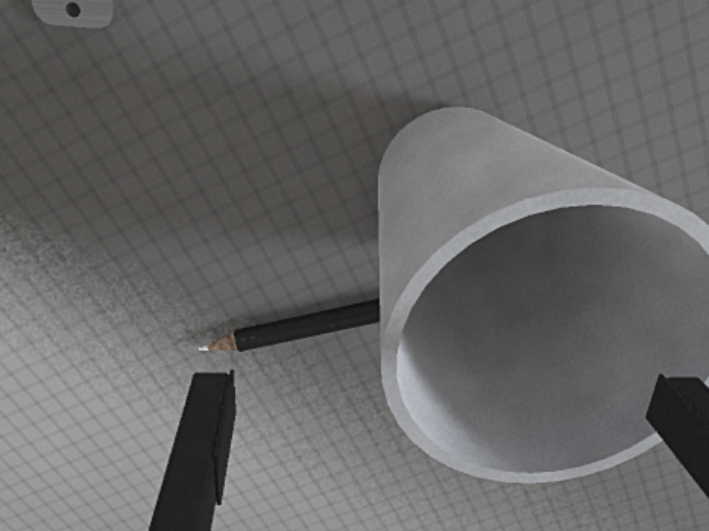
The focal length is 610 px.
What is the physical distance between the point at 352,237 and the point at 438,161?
0.07m

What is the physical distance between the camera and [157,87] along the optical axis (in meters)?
0.18

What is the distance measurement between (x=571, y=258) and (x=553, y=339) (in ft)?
0.08

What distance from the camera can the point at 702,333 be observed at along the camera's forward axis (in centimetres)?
12.4

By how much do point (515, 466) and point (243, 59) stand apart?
13.4 cm

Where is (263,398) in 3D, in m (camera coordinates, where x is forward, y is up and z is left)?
(0.242, -0.053, 0.036)

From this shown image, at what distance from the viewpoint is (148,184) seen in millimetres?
198

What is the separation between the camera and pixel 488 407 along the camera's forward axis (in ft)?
0.48

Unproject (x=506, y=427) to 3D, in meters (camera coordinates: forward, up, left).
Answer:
(0.142, -0.037, -0.034)

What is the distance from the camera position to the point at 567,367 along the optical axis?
0.15 metres

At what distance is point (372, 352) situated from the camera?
235mm

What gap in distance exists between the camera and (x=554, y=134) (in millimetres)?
201

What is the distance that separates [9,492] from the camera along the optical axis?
25.6 centimetres

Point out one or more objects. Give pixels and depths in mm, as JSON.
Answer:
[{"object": "cup", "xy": [538, 301], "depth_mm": 172}]
